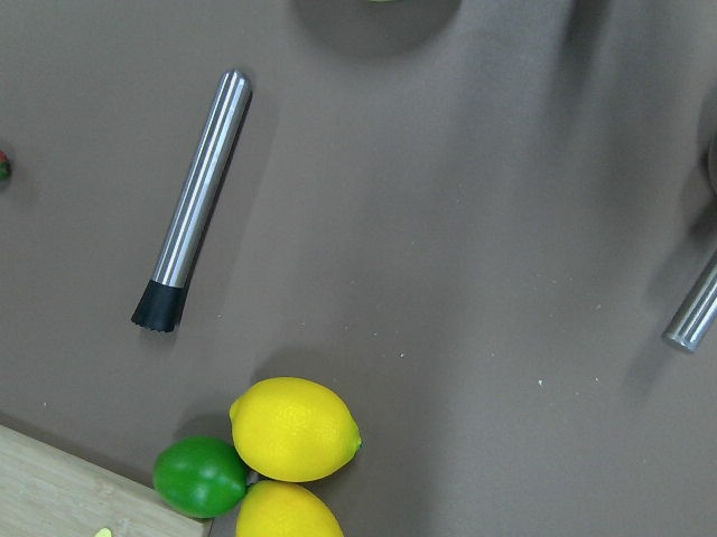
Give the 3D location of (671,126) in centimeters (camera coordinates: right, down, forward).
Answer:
(21.3, -9.6, 35.3)

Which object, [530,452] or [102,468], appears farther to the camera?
[102,468]

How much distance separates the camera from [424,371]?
376mm

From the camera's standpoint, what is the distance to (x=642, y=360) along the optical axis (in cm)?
35.0

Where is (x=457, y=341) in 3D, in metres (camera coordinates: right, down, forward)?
(0.070, 0.054, 0.373)

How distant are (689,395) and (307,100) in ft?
1.123

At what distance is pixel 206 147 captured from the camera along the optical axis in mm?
392

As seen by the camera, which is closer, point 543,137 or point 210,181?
point 543,137

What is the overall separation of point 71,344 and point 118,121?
7.43 inches

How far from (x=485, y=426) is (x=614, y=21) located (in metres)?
0.300

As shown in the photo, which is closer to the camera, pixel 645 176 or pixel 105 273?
pixel 645 176

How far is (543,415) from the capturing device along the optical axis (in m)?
0.360

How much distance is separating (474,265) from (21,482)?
1.303ft

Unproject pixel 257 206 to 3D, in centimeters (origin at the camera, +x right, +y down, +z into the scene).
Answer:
(-8.0, -4.7, 40.4)

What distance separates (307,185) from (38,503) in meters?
0.332

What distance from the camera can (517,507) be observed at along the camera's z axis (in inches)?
14.21

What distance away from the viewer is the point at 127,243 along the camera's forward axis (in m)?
0.423

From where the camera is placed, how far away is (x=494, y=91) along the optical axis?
37.6cm

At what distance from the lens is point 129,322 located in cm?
42.0

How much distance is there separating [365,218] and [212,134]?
13.2cm

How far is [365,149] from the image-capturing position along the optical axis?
0.391 meters
